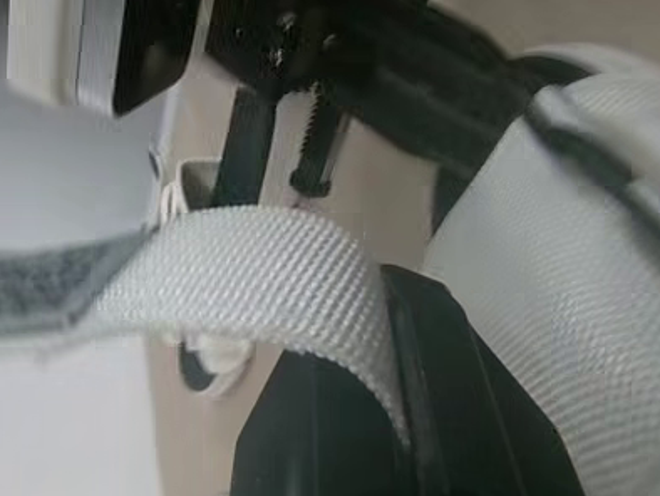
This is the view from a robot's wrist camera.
<question>Could you estimate how much farther the spot at (x=57, y=10) is from the camera than the spot at (x=528, y=443) in centimetres?</question>
<answer>About 7.0 cm</answer>
<question>Guess how far the spot at (x=556, y=252) is from the lens. [centimetres]</question>
<answer>About 11.1 cm</answer>
<question>camera to the spot at (x=314, y=175) distance pls
[centimetres]</question>
<answer>About 22.1 cm</answer>
